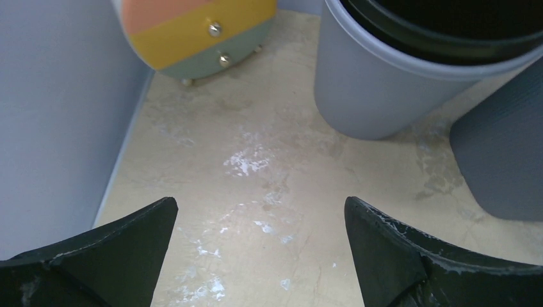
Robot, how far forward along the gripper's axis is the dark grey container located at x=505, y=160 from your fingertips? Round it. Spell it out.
seventeen centimetres
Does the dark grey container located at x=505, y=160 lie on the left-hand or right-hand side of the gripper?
right
